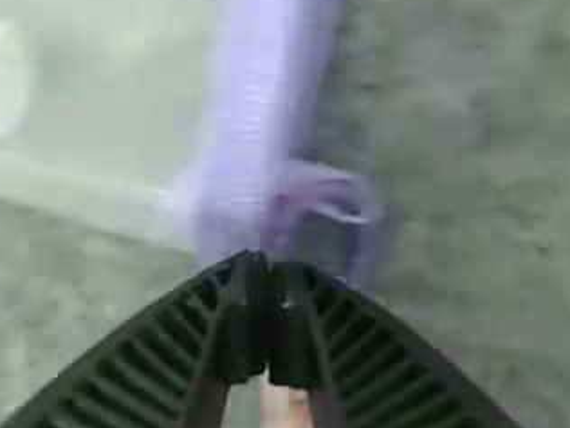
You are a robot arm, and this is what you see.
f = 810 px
What's the distance between the surface at (136, 405) and the surface at (303, 268)? [cm] A rough figure will do. Tell me briefly.
=> Around 4 cm.
How far from the camera would you say the surface at (239, 266) is? [cm] A rough figure will do. Answer in a sentence.
=> It's roughly 12 cm from the lens.
What's the camera depth reading for the surface at (13, 331)? [cm] A rough figure will do. Tell me briefly.
=> About 15 cm.
I'm trying to figure out how much farther back the surface at (303, 268) is than the surface at (136, 405). Any idea? [cm] A rough figure will do. Tell me briefly.
=> About 3 cm further away.
How far is the surface at (13, 331) from the surface at (239, 266)? [cm] A rough figure will do. Tell me briefly.
=> Just about 5 cm.
